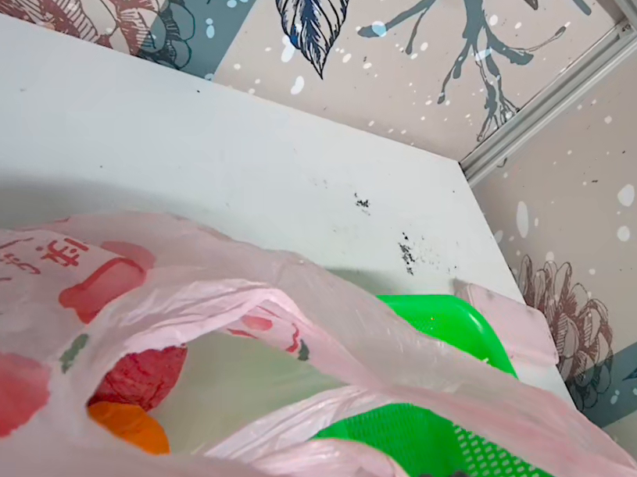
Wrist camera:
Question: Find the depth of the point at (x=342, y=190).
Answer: It's 72.0 centimetres away.

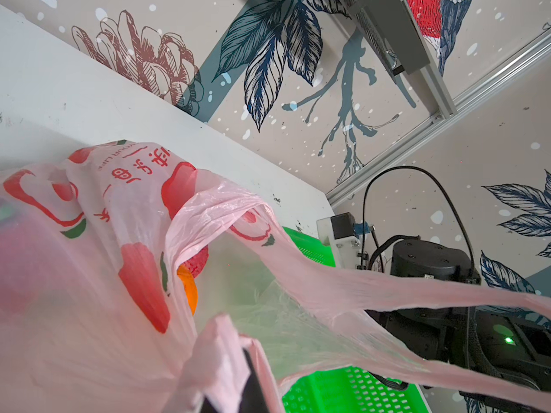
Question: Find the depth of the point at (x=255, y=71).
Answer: It's 62.7 centimetres away.

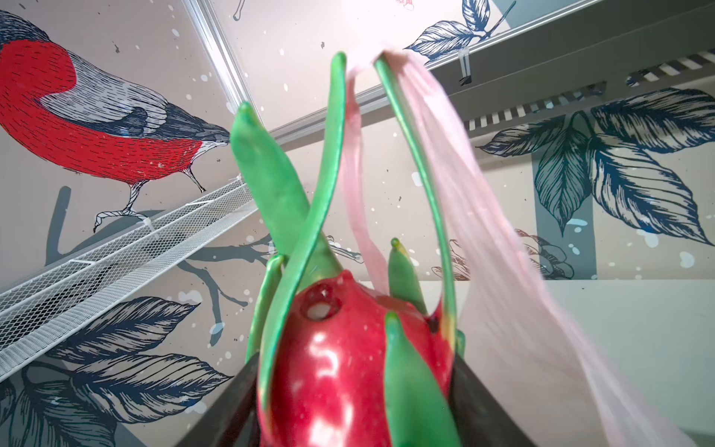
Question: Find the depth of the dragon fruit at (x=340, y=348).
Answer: It's 7.2 centimetres away.

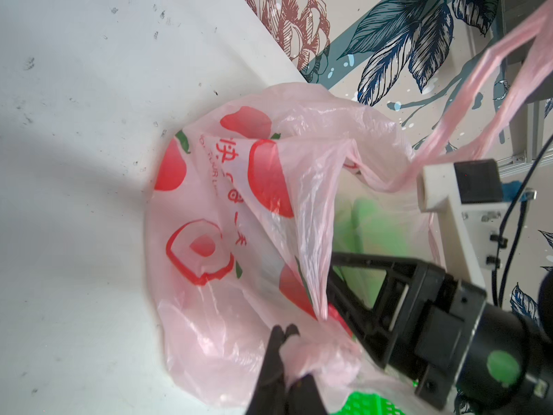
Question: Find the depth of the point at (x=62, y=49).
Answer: It's 19.3 centimetres away.

